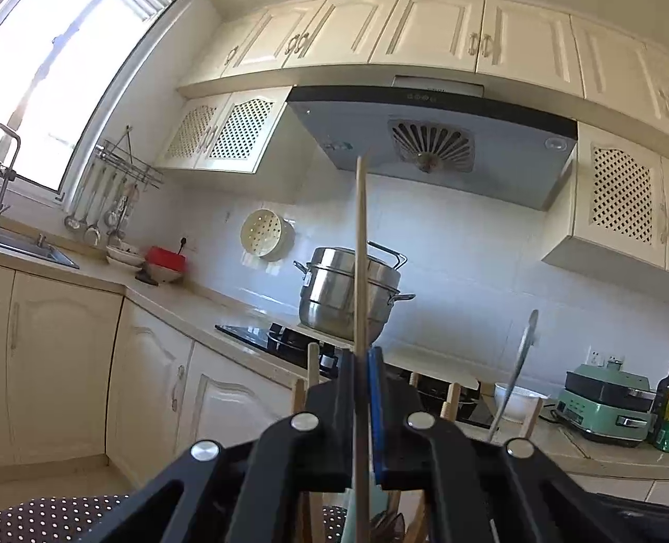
<question>So is the green appliance at (605, 408) further from the camera than 200 mm, would you say?</question>
<answer>Yes.</answer>
<question>what depth is point (469, 262) at</question>
<answer>1099 mm.</answer>
<question>Pick the farther one: point (571, 458) or point (267, 169).</question>
<answer>Point (267, 169).</answer>
<question>Could you estimate how much farther point (379, 116) is from the camera than point (341, 439)?</question>
<answer>816 mm.</answer>
<question>How far does point (232, 79) lie from the point of view of this shot?</question>
<answer>1227 mm.</answer>
<question>How long would a straight line from the green appliance at (605, 408) to point (273, 7) be?</question>
<answer>2138 mm.</answer>
<question>Between point (267, 169) and point (469, 262), what's the distance?</question>
<answer>846 mm.</answer>
